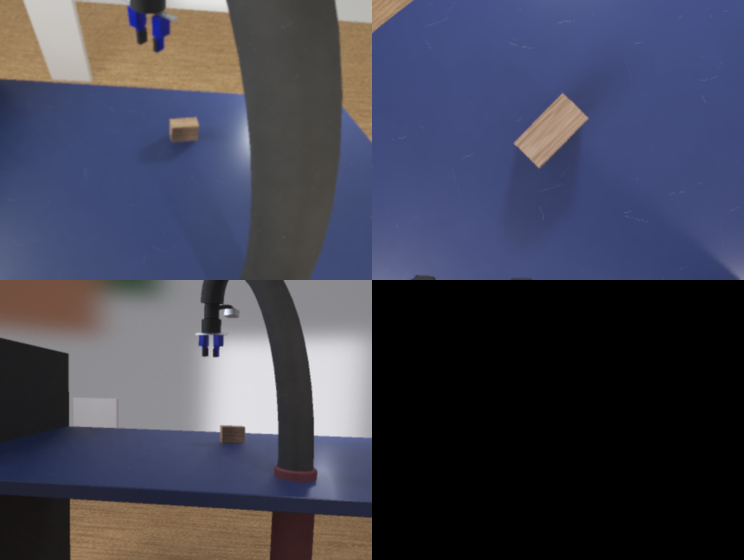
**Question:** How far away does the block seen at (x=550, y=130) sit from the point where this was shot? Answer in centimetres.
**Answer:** About 37.4 cm.

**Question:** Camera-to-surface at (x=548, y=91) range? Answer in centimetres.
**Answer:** About 43.3 cm.

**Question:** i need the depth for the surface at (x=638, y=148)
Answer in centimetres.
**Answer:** About 43.8 cm.

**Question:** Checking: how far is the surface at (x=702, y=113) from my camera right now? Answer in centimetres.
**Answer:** About 44.4 cm.

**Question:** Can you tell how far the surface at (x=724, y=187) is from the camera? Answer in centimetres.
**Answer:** About 44.5 cm.

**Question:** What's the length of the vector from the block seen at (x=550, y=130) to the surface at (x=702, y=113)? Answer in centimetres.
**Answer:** About 22.9 cm.

